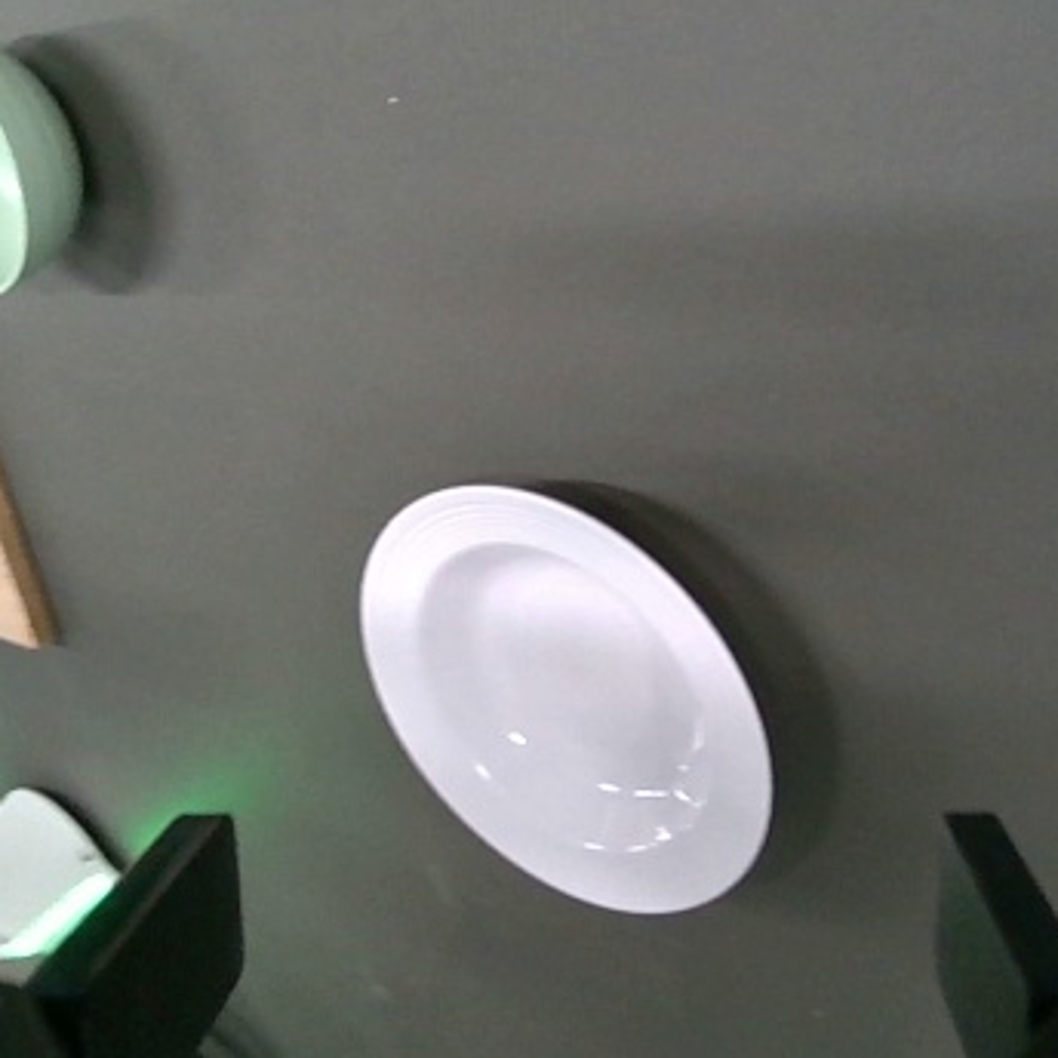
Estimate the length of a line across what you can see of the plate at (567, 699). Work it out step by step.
Actual span ≈ 21.8 cm
Edges: (400, 512), (733, 883)
Apparent span = √((733 - 400)² + (883 - 512)²) = 499 px
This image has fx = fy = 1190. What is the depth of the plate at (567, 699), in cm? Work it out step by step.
Distance from the camera = focal length · actual span / apparent span = 1190 · 21.8 / 499 = 52.0 cm
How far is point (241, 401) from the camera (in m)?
0.62
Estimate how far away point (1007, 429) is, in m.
0.41
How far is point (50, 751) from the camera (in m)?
0.93
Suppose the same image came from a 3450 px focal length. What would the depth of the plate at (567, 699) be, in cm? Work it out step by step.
Distance from the camera = focal length · actual span / apparent span = 3450 · 21.8 / 499 = 150.7 cm
